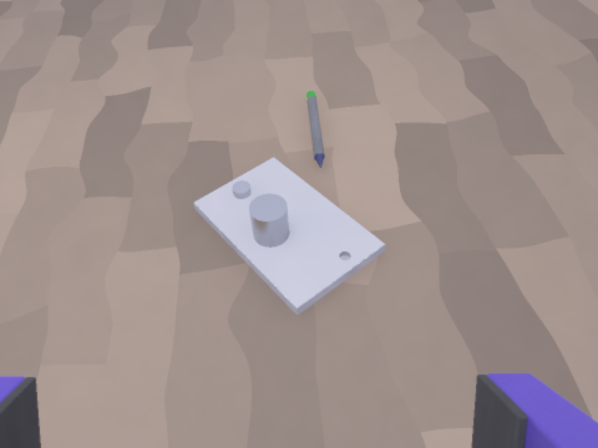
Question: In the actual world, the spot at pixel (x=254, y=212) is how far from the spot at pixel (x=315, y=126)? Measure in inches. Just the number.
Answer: 5.8

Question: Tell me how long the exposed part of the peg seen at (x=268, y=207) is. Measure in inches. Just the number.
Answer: 1.2

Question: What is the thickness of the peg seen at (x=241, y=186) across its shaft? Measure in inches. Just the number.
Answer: 0.6

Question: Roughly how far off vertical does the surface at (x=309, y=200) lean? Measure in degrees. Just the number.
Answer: 90

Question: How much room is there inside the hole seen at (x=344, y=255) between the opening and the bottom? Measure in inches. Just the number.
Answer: 0.2

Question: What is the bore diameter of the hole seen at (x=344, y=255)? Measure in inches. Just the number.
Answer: 0.3

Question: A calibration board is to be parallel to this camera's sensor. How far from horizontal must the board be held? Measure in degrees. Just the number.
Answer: 42

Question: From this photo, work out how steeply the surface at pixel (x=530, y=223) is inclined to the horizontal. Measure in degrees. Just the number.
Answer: 0

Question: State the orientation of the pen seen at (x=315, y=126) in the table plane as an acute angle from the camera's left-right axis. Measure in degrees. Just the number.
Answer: 87

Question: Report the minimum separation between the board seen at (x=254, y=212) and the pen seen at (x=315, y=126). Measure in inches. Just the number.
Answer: 0.9

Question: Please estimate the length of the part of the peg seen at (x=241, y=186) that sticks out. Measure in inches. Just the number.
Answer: 0.3

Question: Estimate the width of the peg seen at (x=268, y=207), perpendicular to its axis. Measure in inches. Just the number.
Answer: 1.1

